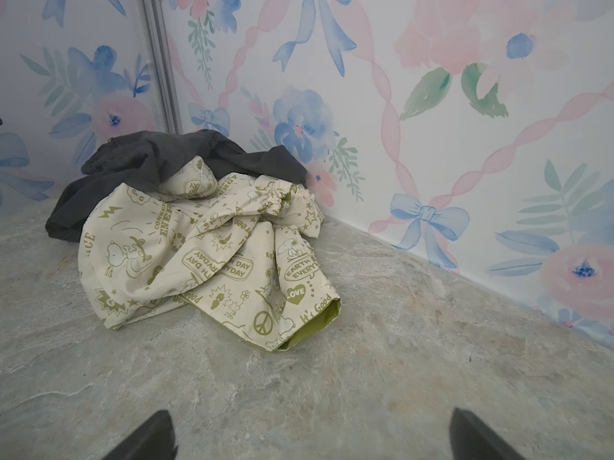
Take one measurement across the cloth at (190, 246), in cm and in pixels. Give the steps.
Physical size ≈ 30.1 cm
Edges: (83, 232), (319, 265)
Size in pixels = sqrt((319 - 83)^2 + (265 - 232)^2) = 238 px
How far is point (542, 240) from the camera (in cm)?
47.4
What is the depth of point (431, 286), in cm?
51.8
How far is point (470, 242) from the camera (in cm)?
53.6
